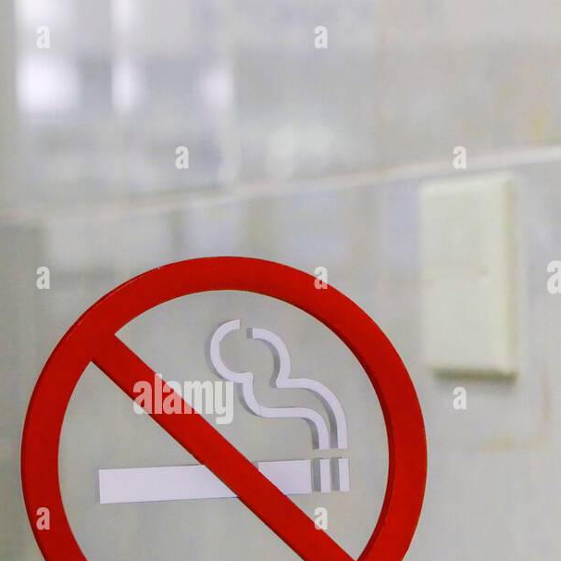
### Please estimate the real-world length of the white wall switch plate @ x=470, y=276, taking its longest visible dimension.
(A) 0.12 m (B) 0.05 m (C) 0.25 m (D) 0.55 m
A

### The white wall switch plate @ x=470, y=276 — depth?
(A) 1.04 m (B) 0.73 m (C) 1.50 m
C

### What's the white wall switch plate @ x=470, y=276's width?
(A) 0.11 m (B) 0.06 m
B

